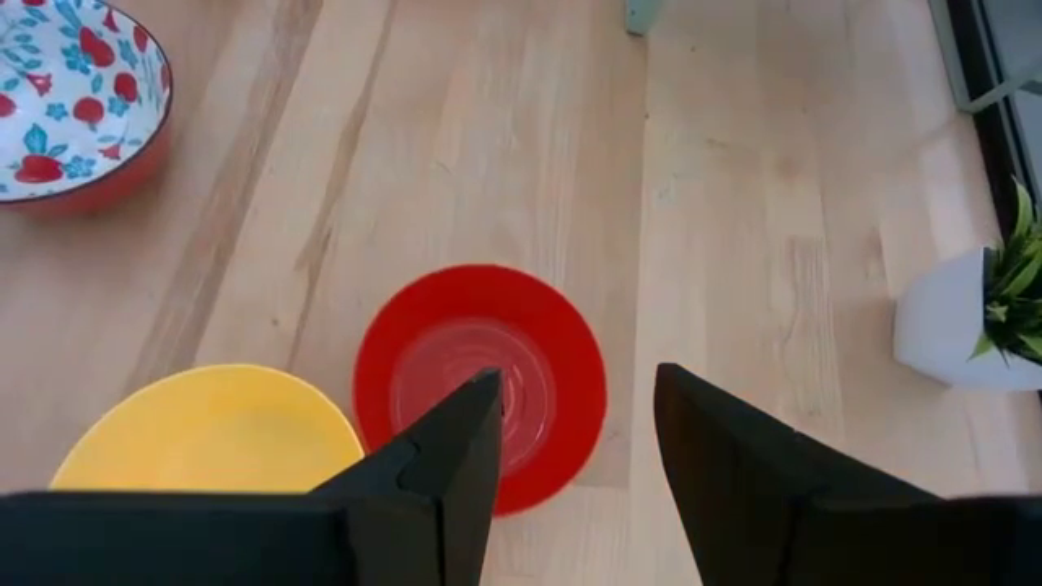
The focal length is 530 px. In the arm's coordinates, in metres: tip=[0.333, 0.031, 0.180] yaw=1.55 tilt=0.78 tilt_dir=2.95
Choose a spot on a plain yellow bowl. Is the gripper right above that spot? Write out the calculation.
Plain yellow bowl: at (230, 428)
Spot straight below the gripper: (482, 467)
Error right in the picture ≈ -0.122 m
Error up in the picture ≈ 0.013 m
Picture right, in the arm's axes = (cos(yaw), sin(yaw)) = (cos(1.55), sin(1.55)) = (0.021, 1.000)
Picture up, in the arm's axes = (-sin(yaw), cos(yaw)) = (-1.000, 0.021)
Move = error right × picture right + error up × picture up = -0.122 × (0.021, 1.000) + 0.013 × (-1.000, 0.021) = (-0.016, -0.122) m
Target = tip + move = (0.333, 0.031) + (-0.016, -0.122) = (0.317, -0.091) m
Length of the move = √((-0.016)² + (-0.122)²) = 0.123 m
Lined up (within 0.02 m)? 0.123 ≥ 0.02, so no
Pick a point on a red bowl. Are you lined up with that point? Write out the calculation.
Red bowl: at (479, 316)
Spot straight below the gripper: (482, 467)
Error right in the picture ≈ -0.007 m
Error up in the picture ≈ 0.078 m
Picture right, in the arm's axes = (cos(yaw), sin(yaw)) = (cos(1.55), sin(1.55)) = (0.021, 1.000)
Picture up, in the arm's axes = (-sin(yaw), cos(yaw)) = (-1.000, 0.021)
Move = error right × picture right + error up × picture up = -0.007 × (0.021, 1.000) + 0.078 × (-1.000, 0.021) = (-0.078, -0.005) m
Target = tip + move = (0.333, 0.031) + (-0.078, -0.005) = (0.255, 0.026) m
Length of the move = √((-0.078)² + (-0.005)²) = 0.078 m
Lined up (within 0.02 m)? 0.078 ≥ 0.02, so no
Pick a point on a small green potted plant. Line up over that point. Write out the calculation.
Small green potted plant: at (967, 318)
Spot straight below the gripper: (482, 467)
Error right in the picture ≈ 0.267 m
Error up in the picture ≈ 0.081 m
Picture right, in the arm's axes = (cos(yaw), sin(yaw)) = (cos(1.55), sin(1.55)) = (0.021, 1.000)
Picture up, in the arm's axes = (-sin(yaw), cos(yaw)) = (-1.000, 0.021)
Move = error right × picture right + error up × picture up = 0.267 × (0.021, 1.000) + 0.081 × (-1.000, 0.021) = (-0.075, 0.269) m
Target = tip + move = (0.333, 0.031) + (-0.075, 0.269) = (0.258, 0.300) m
Length of the move = √((-0.075)² + 0.269²) = 0.279 m
Lined up to begin with (within 0.02 m)? 0.279 ≥ 0.02, so no
